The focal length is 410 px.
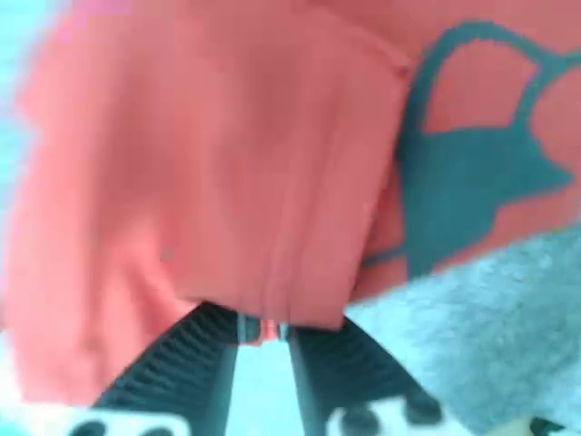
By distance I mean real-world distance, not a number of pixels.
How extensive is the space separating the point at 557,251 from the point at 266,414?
124 mm

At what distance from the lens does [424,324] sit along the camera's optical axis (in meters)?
0.150

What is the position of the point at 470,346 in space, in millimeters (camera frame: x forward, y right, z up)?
(153, 68, -47)

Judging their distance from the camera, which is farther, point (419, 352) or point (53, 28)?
point (419, 352)

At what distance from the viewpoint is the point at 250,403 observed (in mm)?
165

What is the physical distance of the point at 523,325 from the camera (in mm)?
150

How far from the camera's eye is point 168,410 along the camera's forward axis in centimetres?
8.0

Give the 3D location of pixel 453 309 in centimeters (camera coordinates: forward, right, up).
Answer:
(14.8, 5.9, -3.2)

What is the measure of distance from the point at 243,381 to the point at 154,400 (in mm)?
83

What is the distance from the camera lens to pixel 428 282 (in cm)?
14.4

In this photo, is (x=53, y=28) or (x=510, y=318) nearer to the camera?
(x=53, y=28)

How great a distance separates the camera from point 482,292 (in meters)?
0.145

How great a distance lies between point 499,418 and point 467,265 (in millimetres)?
72

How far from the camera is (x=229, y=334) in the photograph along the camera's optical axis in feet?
0.341

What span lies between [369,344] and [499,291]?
72 millimetres

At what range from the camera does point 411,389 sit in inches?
3.28

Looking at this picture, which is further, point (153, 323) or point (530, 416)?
point (530, 416)
